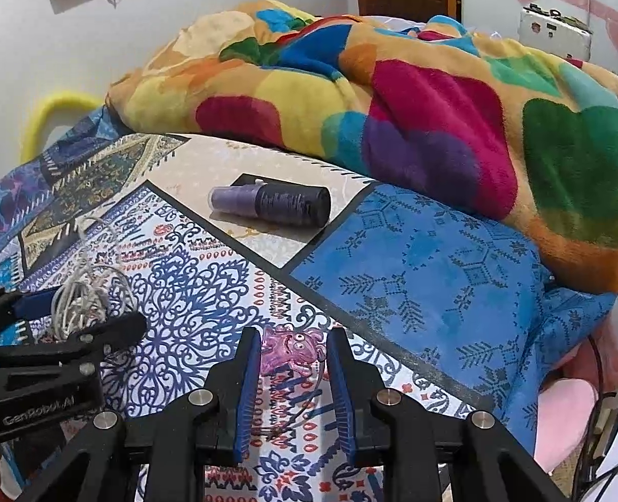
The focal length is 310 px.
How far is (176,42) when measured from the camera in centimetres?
53.0

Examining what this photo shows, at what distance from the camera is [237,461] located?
0.205 ft

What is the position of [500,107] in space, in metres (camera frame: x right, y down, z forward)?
(0.176, -0.131, 0.224)

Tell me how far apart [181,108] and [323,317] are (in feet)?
1.226

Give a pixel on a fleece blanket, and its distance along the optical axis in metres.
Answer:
(399,93), 0.264 metres

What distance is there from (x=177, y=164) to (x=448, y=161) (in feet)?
0.834

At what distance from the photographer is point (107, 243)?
0.741 ft

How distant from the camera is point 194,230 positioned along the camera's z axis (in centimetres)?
21.8

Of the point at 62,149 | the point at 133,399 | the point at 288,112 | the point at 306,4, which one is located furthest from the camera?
the point at 306,4

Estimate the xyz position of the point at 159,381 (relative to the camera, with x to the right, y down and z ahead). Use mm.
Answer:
(-79, 70, 143)

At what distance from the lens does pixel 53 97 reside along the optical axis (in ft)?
2.543

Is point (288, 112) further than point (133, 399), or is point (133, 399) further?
point (288, 112)

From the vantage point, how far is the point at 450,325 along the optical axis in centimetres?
14.7

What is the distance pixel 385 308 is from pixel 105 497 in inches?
5.77

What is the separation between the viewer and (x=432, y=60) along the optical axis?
260 mm

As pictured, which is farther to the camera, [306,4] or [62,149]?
[306,4]

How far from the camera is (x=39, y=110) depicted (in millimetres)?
745

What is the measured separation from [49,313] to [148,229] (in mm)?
106
